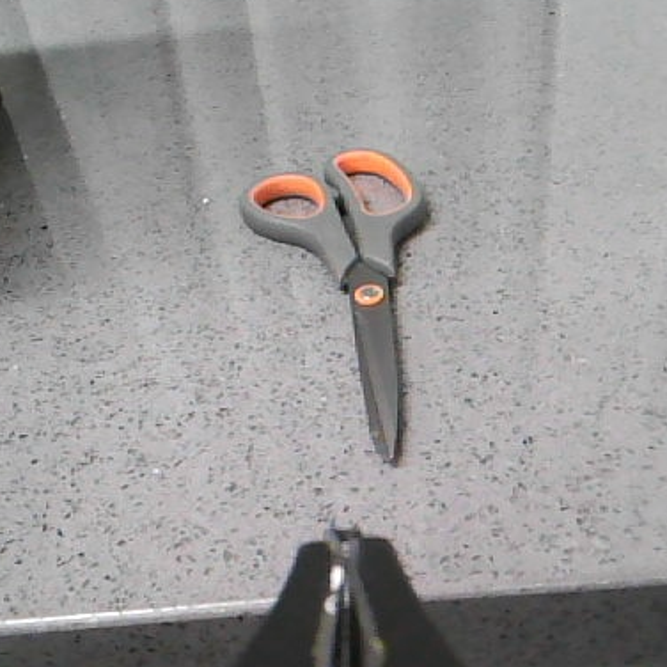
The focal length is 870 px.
How much does the wrist need to advance for the fingertips to be even with the scissors at (337, 220)? [millimetres] Return JSON.
Answer:
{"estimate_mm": 265}
